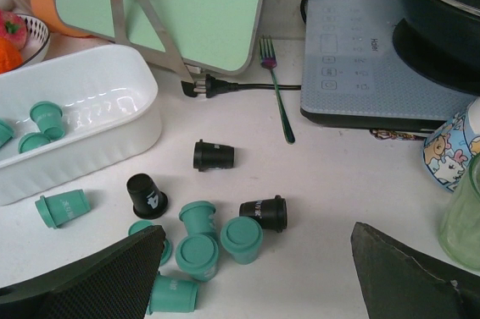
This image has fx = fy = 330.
Seen from the wrist camera, the fork at (267,54) is offset from the fingertips by 0.020 m right.
